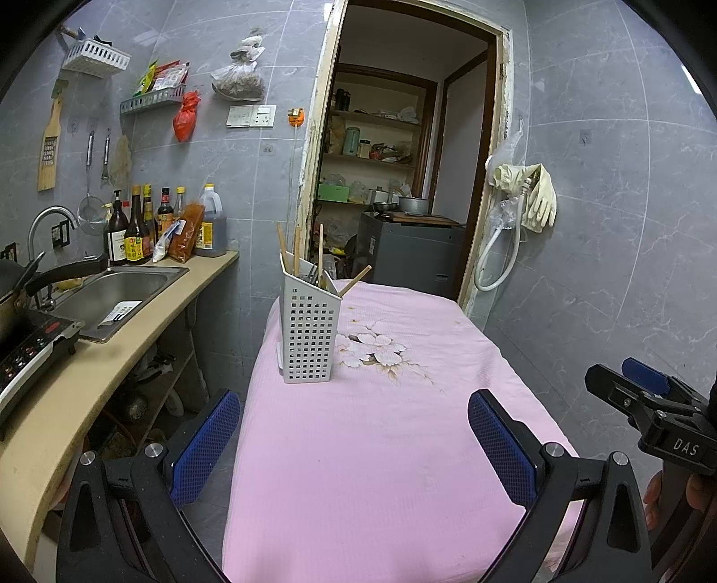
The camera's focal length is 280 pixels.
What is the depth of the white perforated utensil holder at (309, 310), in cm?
36.5
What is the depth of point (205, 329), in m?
1.047
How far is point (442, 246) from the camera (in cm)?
140.4
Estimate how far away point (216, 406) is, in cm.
8.9
